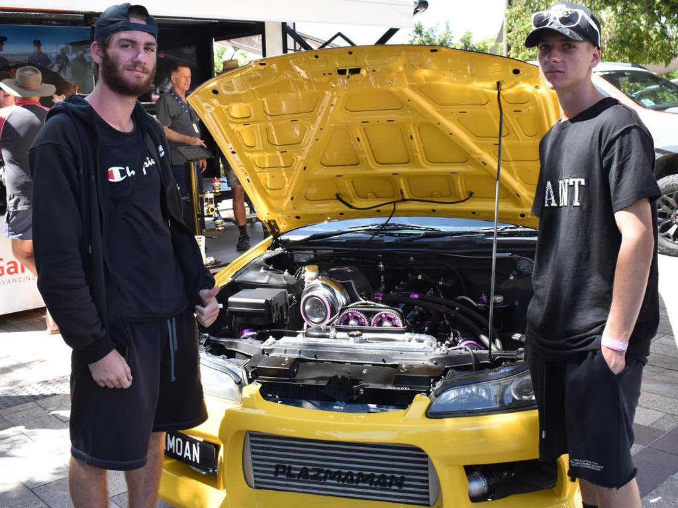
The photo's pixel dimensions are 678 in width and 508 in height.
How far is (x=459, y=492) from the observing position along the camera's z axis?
89.0 inches

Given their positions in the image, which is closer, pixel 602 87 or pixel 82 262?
pixel 82 262

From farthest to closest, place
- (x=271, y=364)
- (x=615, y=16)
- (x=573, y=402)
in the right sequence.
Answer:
(x=615, y=16) → (x=271, y=364) → (x=573, y=402)

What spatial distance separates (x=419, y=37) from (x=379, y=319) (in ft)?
158

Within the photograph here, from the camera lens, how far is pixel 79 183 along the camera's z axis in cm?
203

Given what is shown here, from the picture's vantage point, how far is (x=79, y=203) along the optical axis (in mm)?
2041

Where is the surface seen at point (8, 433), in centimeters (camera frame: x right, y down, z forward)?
(-180, 98, 365)

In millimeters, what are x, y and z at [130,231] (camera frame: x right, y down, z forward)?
(-685, -73, 2201)

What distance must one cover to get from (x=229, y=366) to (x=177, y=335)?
42cm

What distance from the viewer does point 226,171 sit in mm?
8852

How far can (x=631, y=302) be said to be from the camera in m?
1.87

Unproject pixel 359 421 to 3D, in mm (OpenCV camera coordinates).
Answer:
(72, 592, 2371)

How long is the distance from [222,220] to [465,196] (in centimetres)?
565

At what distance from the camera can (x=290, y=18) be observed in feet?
24.6

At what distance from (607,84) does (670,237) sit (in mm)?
2061

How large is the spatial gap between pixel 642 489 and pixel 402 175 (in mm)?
1903

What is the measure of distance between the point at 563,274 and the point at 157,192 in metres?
1.37

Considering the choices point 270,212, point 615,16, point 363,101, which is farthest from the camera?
point 615,16

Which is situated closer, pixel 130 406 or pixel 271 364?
pixel 130 406

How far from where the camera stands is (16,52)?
293 inches

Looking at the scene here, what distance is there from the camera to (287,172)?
146 inches

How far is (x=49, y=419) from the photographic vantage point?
380 cm

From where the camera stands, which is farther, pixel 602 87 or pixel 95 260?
pixel 602 87
